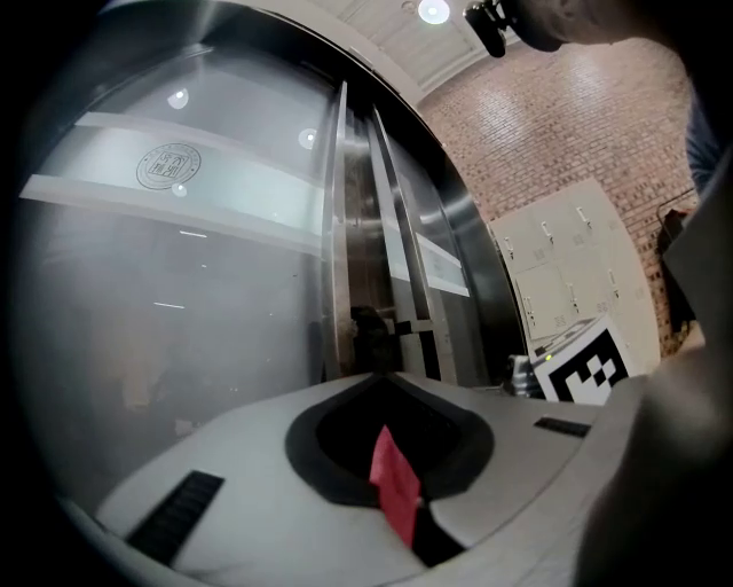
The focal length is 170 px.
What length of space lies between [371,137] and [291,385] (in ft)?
3.154

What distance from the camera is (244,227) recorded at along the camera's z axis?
0.242m

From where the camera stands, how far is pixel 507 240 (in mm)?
1004

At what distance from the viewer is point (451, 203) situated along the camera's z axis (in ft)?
3.747

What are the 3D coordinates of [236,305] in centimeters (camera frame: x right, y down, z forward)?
(-19.7, 2.0, 20.9)

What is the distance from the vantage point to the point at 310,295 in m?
0.291

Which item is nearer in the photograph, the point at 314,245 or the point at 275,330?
the point at 275,330

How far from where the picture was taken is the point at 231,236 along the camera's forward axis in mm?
225

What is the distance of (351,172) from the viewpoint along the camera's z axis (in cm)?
49.6

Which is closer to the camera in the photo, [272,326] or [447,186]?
[272,326]

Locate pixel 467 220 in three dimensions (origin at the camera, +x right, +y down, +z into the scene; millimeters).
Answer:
(646, -489, 1058)

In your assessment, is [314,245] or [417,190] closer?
[314,245]

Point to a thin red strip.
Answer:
(396, 482)

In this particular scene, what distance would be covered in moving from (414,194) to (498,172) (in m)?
1.330

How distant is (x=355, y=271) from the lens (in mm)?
383

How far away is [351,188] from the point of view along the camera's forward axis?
1.529 ft

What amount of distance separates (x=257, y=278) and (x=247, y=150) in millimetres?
311

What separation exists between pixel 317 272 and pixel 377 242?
216 millimetres
